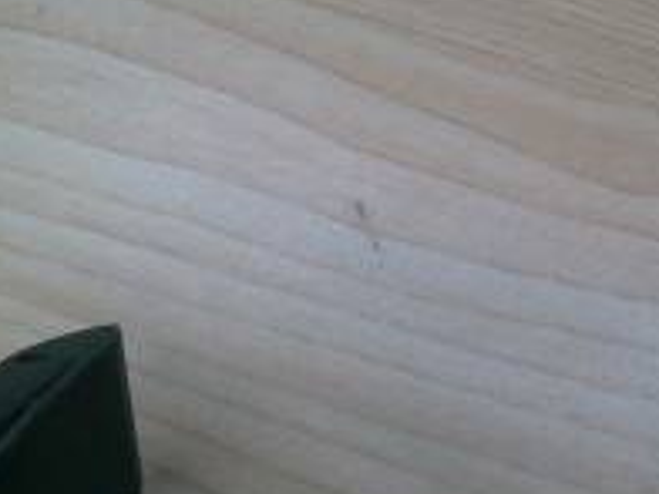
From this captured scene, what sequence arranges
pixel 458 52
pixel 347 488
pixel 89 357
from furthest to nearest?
1. pixel 458 52
2. pixel 347 488
3. pixel 89 357

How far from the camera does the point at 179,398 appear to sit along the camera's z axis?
11.8 centimetres

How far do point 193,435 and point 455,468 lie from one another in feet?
0.135

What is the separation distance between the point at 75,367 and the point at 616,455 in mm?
77

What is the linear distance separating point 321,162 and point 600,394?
0.062m

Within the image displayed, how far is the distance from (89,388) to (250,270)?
0.159ft

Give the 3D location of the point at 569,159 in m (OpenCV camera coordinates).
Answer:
(0.043, -0.016, 0.126)

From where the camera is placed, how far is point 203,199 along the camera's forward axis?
0.132 m

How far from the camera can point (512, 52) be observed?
0.137 m

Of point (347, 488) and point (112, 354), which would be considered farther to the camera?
point (347, 488)

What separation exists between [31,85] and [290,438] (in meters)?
0.082

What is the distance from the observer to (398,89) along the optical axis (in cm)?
13.6

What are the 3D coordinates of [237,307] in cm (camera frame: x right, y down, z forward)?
(-1.5, 1.0, 12.3)

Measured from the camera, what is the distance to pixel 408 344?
117 millimetres

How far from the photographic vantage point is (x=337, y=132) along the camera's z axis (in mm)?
134

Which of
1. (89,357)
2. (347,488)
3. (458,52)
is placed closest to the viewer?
(89,357)

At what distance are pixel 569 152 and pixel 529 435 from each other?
51 millimetres

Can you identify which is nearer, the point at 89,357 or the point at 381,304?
the point at 89,357

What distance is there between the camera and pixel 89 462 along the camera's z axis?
0.079 metres

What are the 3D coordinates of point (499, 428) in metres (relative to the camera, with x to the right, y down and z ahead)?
(0.026, 0.028, 0.110)

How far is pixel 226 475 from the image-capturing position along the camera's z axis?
11.3 cm

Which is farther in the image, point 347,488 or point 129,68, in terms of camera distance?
point 129,68

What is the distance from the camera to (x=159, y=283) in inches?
4.97
